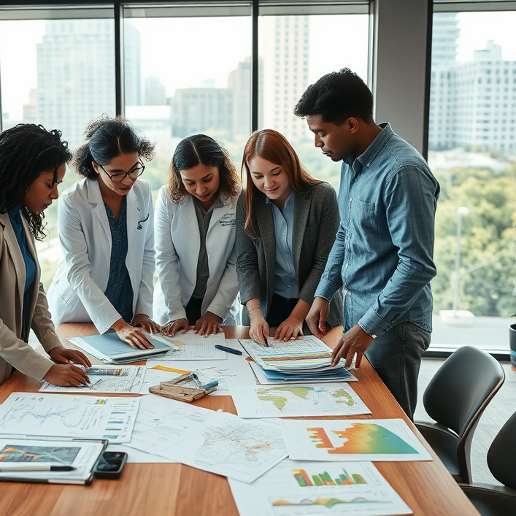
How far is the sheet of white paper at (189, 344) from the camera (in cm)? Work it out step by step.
Edges: (152, 337), (225, 337)
Physical size across the view ~ 25.4 cm
Size in the image = 225 - 152 = 73 px
Focal length ~ 610 px
Distance = focal length * physical size / size in the image = 610 * 25.4 / 73 = 212.2 cm
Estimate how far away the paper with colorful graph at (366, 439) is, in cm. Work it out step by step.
Edges: (284, 441), (420, 441)
Physical size across the view ~ 32.4 cm
Size in the image = 420 - 284 = 136 px
Distance = focal length * physical size / size in the image = 610 * 32.4 / 136 = 145.3 cm
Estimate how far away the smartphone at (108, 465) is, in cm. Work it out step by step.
Edges: (94, 476), (126, 453)
Physical size across the view ~ 8.6 cm
Size in the image = sqrt((126 - 94)**2 + (476 - 453)**2) = 39 px
Distance = focal length * physical size / size in the image = 610 * 8.6 / 39 = 134.5 cm
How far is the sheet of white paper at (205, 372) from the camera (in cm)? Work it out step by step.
Edges: (143, 381), (253, 373)
Physical size across the view ~ 34.4 cm
Size in the image = sqrt((253 - 143)**2 + (381 - 373)**2) = 110 px
Distance = focal length * physical size / size in the image = 610 * 34.4 / 110 = 190.8 cm
